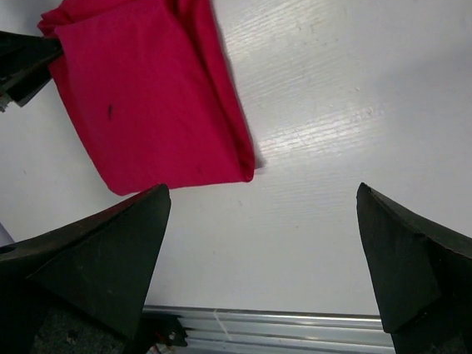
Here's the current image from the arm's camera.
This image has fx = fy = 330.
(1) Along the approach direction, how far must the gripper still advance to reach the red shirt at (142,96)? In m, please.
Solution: About 0.183 metres, forward only.
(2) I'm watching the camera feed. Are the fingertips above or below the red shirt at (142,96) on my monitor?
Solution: The fingertips appear below the red shirt at (142,96) in the 2D image.
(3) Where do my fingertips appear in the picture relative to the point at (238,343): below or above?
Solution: In the picture, the fingertips are above the point at (238,343).
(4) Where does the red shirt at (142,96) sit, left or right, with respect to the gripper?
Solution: Confirmed: left.
